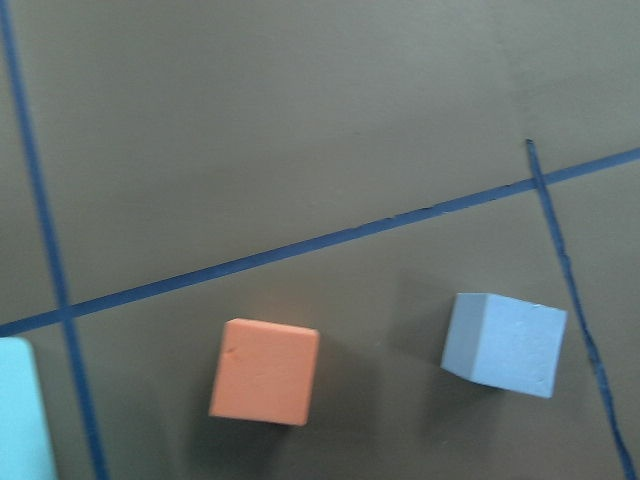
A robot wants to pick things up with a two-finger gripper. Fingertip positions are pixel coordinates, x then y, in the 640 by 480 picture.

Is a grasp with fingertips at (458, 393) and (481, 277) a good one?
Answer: Yes

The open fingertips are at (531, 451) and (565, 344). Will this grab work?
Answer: No

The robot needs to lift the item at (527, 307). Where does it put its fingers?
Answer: [[474, 285], [517, 397]]

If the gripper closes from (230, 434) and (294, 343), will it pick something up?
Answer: No

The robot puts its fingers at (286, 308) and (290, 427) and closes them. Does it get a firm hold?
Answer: Yes

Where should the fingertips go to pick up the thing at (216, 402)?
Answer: [[208, 357], [324, 373]]

